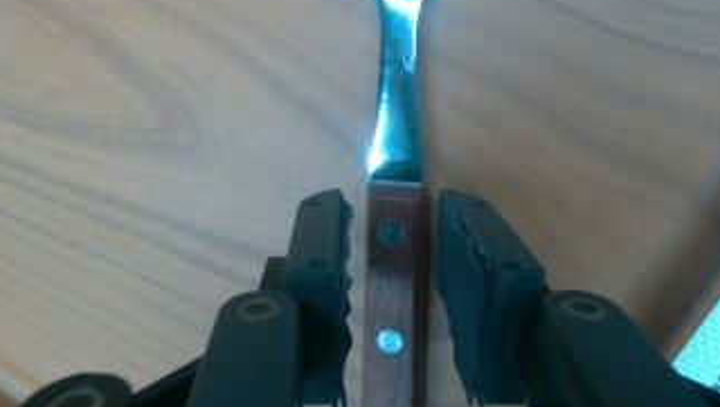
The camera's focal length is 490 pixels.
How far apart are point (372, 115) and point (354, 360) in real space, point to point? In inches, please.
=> 2 in
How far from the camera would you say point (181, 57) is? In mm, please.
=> 126 mm
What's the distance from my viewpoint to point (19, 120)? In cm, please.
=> 14 cm
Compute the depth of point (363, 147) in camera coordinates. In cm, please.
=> 12 cm
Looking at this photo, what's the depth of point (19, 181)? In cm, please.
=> 15 cm
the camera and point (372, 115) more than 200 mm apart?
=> no
